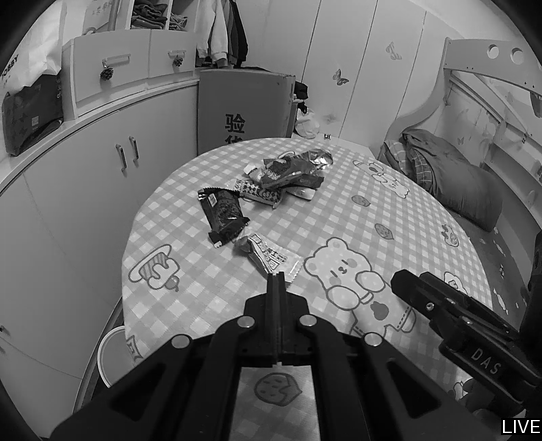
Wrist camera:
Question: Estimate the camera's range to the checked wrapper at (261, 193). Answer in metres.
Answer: approx. 0.254 metres

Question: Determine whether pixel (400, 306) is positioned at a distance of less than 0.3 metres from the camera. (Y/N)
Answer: Y

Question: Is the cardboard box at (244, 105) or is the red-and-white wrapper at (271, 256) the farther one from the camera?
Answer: the cardboard box

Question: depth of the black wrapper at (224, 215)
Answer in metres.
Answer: approx. 0.211 metres

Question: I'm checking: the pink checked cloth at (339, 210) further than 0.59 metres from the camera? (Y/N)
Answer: N

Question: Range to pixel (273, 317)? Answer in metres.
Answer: approx. 0.085 metres

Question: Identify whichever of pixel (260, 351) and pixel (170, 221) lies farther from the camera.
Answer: pixel (170, 221)

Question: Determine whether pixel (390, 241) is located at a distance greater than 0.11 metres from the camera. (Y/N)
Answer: Y

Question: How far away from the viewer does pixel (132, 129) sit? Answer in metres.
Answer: approx. 0.556 metres

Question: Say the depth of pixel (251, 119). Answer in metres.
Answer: approx. 0.911 metres

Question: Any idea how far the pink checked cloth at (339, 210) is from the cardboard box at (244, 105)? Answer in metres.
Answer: approx. 0.841 metres

